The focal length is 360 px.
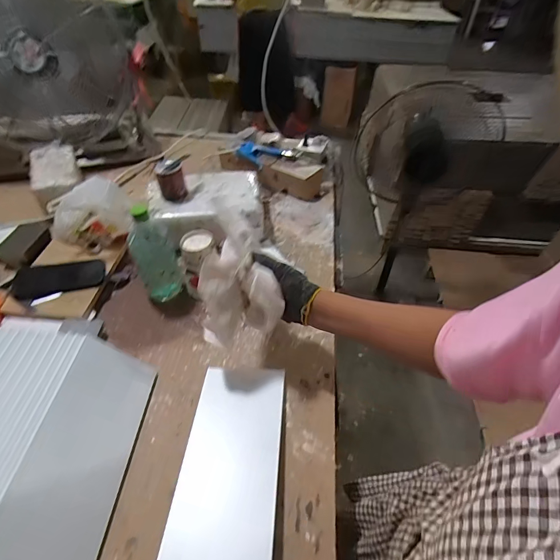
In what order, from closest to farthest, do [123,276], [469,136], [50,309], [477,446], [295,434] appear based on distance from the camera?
[295,434], [50,309], [123,276], [477,446], [469,136]

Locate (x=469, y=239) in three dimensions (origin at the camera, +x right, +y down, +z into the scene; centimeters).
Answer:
(100.3, -21.3, 193.1)

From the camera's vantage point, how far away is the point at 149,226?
0.686m

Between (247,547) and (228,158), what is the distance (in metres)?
0.984

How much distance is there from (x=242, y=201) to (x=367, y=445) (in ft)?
3.435

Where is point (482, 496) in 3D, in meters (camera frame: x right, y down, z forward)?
(0.123, 0.132, 0.222)

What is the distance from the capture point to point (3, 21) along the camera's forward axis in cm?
96.9

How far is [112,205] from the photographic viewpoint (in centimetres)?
81.4

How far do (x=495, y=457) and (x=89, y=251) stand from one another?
839 mm

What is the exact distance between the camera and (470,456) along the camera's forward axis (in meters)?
1.329

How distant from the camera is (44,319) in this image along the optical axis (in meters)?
0.701

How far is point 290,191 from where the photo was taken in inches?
40.37

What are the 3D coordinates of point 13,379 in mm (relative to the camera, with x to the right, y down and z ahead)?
(-396, 148, 542)

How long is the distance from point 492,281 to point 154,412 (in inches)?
67.61

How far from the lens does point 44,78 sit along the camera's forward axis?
977mm

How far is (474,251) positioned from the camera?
1919mm

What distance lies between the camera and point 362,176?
205.4 centimetres

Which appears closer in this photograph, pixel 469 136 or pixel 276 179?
pixel 276 179

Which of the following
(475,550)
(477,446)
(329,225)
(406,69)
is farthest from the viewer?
(406,69)

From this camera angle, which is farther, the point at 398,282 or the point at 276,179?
the point at 398,282

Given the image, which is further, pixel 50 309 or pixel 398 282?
pixel 398 282

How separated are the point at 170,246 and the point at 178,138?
780 mm

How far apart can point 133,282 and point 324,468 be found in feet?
1.799
